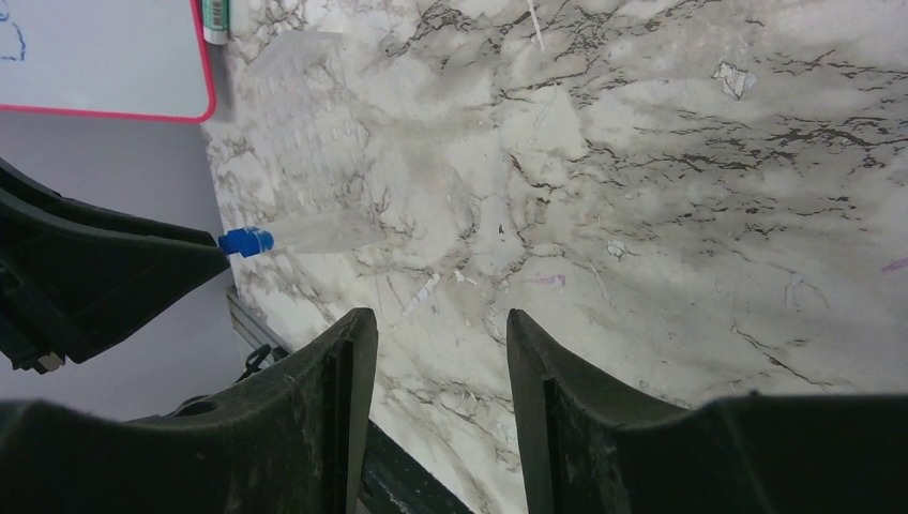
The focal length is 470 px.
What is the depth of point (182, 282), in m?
0.260
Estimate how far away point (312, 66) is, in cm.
31.7
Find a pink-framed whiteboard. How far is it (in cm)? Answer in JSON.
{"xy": [102, 58], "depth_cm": 43.3}
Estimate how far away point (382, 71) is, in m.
0.262
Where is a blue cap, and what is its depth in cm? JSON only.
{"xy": [247, 241], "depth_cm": 27.0}
